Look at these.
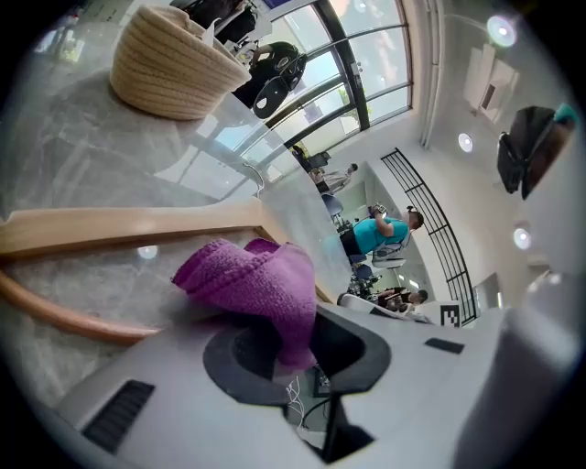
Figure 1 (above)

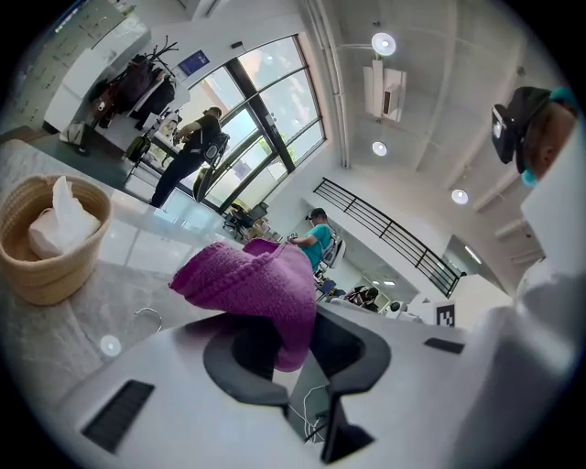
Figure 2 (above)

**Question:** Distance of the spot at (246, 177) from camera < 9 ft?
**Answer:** no

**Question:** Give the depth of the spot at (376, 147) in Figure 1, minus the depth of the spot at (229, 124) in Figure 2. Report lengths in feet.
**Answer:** 4.4 ft

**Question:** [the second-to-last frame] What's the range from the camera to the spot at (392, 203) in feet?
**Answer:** approx. 12.9 ft

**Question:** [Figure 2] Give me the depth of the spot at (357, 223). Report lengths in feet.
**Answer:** approx. 15.0 ft

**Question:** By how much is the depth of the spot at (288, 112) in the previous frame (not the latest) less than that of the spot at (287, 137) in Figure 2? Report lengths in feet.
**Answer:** 3.7 ft

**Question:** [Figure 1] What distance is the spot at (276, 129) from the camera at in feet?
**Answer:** approx. 9.8 ft

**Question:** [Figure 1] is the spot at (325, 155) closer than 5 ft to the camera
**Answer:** no

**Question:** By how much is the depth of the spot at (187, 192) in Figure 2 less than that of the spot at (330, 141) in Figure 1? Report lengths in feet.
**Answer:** 3.2 ft

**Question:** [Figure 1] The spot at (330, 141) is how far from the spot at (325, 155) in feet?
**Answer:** approx. 3.2 ft

